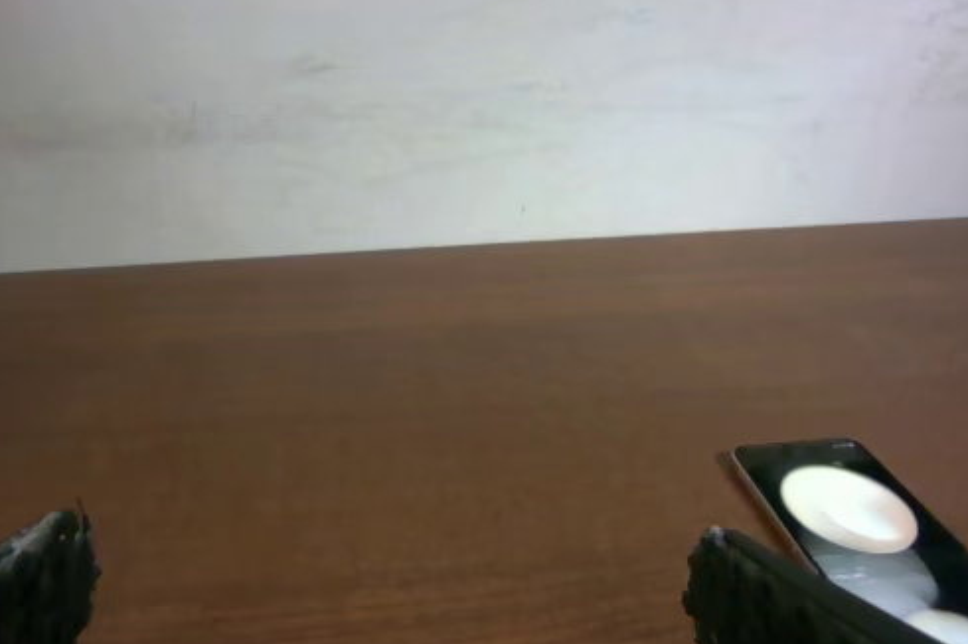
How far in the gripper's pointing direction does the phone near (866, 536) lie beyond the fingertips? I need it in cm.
15.4 centimetres.
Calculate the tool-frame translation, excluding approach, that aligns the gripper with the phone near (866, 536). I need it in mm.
Right by 216 millimetres, then down by 145 millimetres.
